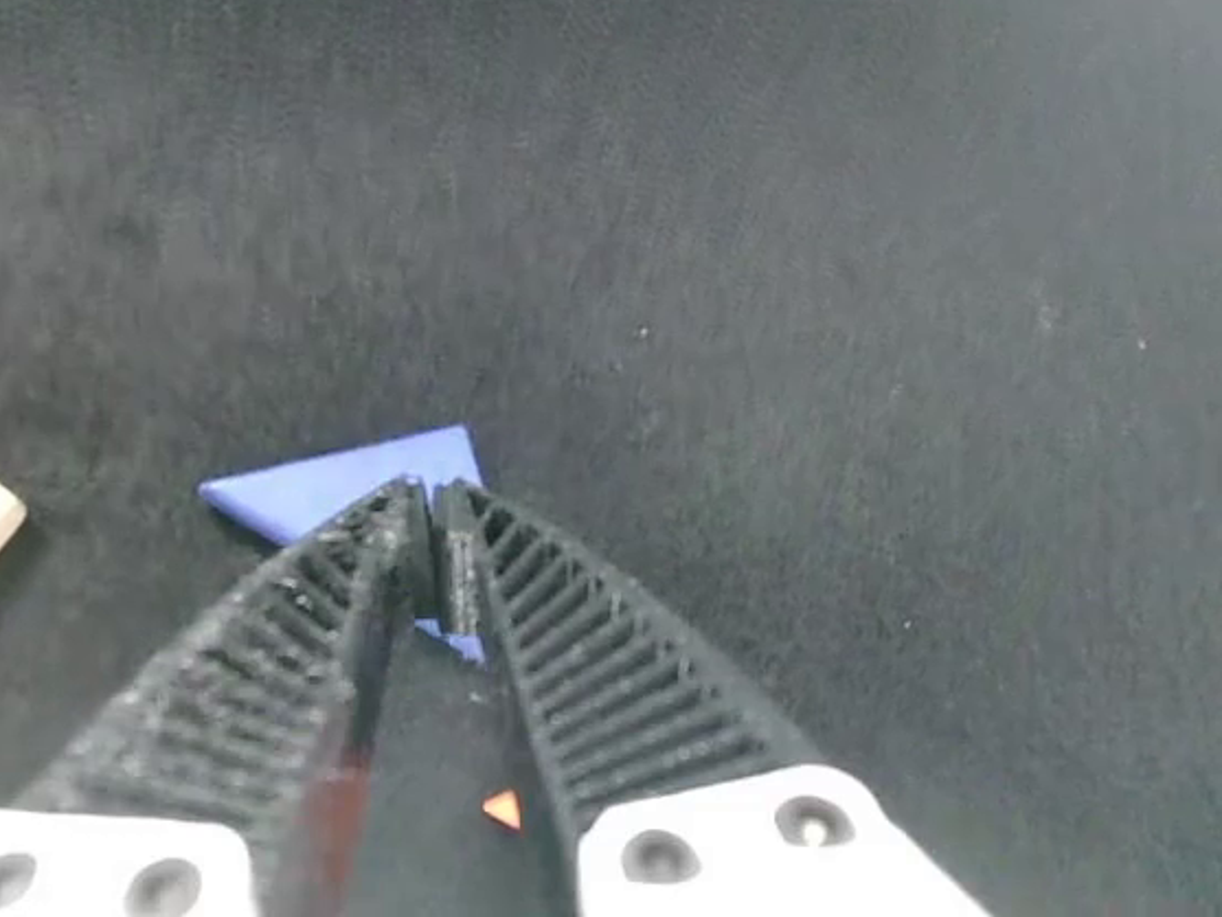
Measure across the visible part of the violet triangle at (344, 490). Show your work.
Real size ≈ 4.4 cm
Opposite edges: (226, 517), (474, 461)
Size in pixels = √((474 − 226)² + (517 − 461)²) = 254 px
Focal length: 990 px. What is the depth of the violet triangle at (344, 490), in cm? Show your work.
Depth = focal length × real size / size in pixels = 990 × 4.4 / 254 = 17.1 cm
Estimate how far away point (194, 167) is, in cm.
20.1
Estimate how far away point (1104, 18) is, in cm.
27.8
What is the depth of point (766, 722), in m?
0.09
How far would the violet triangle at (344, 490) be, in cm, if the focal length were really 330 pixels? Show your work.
Depth = focal length × real size / size in pixels = 330 × 4.4 / 254 = 5.7 cm
